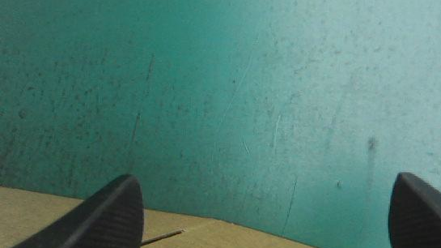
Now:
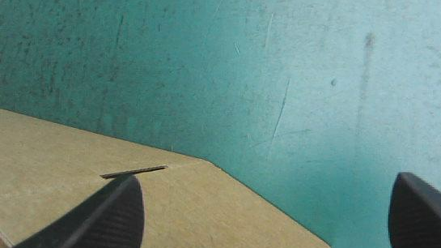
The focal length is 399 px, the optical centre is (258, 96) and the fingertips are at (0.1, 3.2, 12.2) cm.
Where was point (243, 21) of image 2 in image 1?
[252, 121]
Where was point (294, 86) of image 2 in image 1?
[301, 186]
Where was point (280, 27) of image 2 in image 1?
[287, 129]
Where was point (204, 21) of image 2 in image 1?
[215, 120]
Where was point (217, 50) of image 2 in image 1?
[227, 148]
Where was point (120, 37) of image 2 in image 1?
[136, 133]
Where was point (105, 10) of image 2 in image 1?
[123, 108]
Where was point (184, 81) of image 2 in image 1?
[195, 177]
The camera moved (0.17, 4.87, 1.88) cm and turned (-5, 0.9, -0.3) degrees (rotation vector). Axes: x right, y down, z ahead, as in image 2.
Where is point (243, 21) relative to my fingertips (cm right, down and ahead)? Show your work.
Match in image 1: (252, 121)
Lens distortion: small
Corrected for the turn = (252, 121) rotated by (5, -0.9, 0.3) degrees = (246, 86)
Disparity in y = 86 - 21 = 65 px
Pixels from centre = 86 - 96 = -10 px
Depth = (focal length × move down - pixels from centre × move ahead) / disparity = (399 × 4.87 - (-10) × 1.88) / 65 = (1943.13 - (-18.8)) / 65 = 1961.93 / 65 = 30.2 cm
Right of the camera = (x - centre x) × depth / focal length = (243 - 258) × 30.2 / 399 = -1.1 cm
Down from the camera = (y - centre y) × depth / focal length = (21 - 96) × 30.2 / 399 = -5.7 cm
Offset = (right, down, depth) - fingertips = (-1.1, -5.7, 30.2) - (0.1, 3.2, 12.2) = (-1.2, -8.9, 18.0) cm
Between the fingers? no
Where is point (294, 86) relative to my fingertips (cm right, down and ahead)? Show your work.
Match in image 1: (301, 186)
Lens distortion: small
Corrected for the turn = (301, 186) rotated by (5, -0.9, 0.3) degrees = (294, 150)
Disparity in y = 150 - 86 = 64 px
Pixels from centre = 150 - 96 = 54 px
Depth = (focal length × move down - pixels from centre × move ahead) / disparity = (399 × 4.87 - 54 × 1.88) / 64 = (1943.13 - 101.52) / 64 = 1841.61 / 64 = 28.8 cm
Right of the camera = (x - centre x) × depth / focal length = (294 - 258) × 28.8 / 399 = 2.6 cm
Down from the camera = (y - centre y) × depth / focal length = (86 - 96) × 28.8 / 399 = -0.7 cm
Offset = (right, down, depth) - fingertips = (2.6, -0.7, 28.8) - (0.1, 3.2, 12.2) = (2.5, -3.9, 16.6) cm
Between the fingers? no
